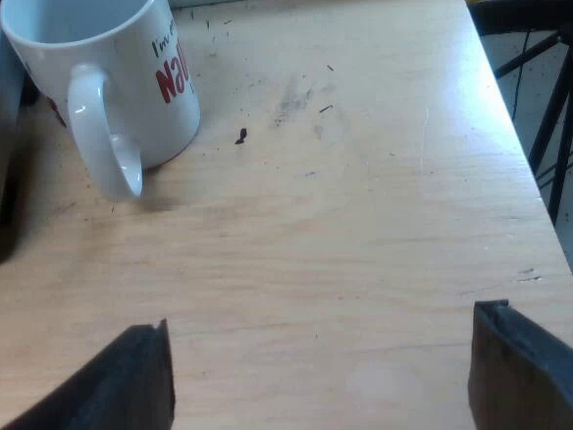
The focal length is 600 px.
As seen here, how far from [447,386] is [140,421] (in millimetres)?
204

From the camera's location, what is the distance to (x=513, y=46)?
151.0 centimetres

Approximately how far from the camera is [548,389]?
0.276 ft

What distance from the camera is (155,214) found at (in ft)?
1.126

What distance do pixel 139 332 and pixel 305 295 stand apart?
0.665 feet

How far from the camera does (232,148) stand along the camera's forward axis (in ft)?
1.199

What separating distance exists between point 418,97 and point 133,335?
1.006ft

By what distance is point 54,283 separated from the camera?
323 millimetres

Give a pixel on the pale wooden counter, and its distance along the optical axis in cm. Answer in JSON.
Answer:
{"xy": [337, 223], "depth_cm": 32.7}

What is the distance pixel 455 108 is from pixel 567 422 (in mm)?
309

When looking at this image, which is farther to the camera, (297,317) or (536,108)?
(536,108)

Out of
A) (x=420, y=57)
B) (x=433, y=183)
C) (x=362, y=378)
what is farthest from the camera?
(x=420, y=57)

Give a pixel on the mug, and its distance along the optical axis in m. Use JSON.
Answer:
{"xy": [91, 66], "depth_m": 0.296}

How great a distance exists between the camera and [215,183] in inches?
13.84

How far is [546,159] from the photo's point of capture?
45.49 inches

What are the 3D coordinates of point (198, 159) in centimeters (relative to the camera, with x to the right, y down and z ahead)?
(-5.3, -3.3, 36.3)

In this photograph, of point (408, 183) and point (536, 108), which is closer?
point (408, 183)

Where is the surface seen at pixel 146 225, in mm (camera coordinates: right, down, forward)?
(-78, 6, 339)

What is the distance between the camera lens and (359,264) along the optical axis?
311 millimetres
